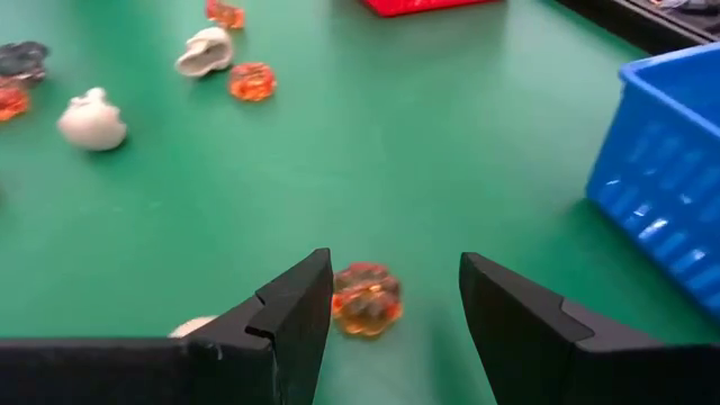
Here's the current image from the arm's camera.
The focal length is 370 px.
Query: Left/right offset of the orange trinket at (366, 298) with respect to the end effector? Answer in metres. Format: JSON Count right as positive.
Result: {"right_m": -0.010}
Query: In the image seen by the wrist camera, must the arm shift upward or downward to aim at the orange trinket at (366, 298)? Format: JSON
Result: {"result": "down"}
